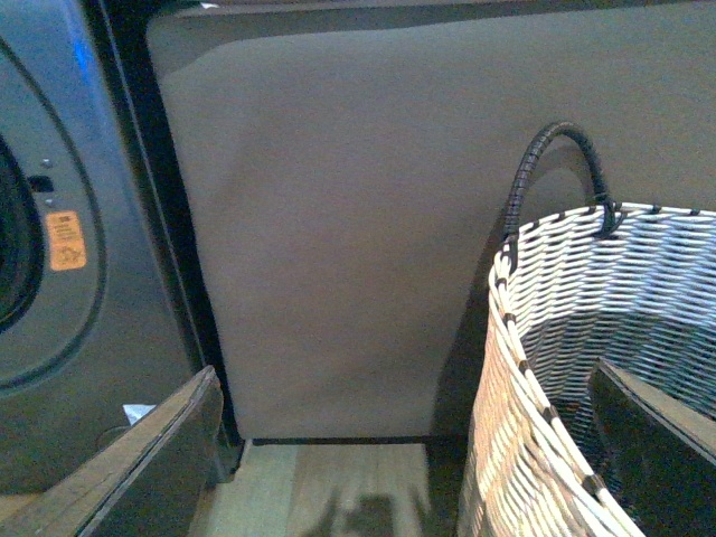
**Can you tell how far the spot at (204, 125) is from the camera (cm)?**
Looks like 30.6 centimetres.

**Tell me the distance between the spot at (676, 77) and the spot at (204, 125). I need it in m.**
About 0.313 metres, straight-line.

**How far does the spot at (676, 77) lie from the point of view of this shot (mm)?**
Close to 284 millimetres.

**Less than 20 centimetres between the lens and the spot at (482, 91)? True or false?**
False

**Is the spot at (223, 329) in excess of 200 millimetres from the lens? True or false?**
True

